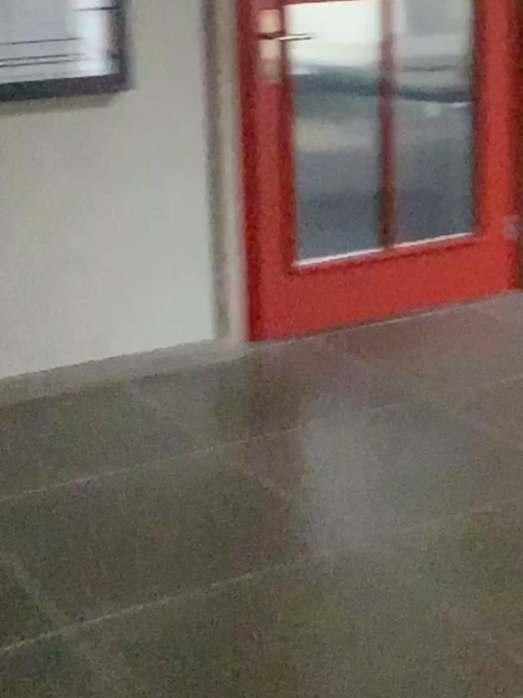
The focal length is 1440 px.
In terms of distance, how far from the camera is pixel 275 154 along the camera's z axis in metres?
4.46

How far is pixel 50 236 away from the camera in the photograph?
424 centimetres

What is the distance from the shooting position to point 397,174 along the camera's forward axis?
4894 millimetres

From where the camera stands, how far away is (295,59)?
483cm

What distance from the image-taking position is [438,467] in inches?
145

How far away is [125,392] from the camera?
427 centimetres

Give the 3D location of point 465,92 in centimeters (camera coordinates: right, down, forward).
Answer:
(69, -86, 482)

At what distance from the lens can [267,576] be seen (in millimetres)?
3165

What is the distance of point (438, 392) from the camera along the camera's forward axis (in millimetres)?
4199

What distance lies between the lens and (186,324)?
4.50 m
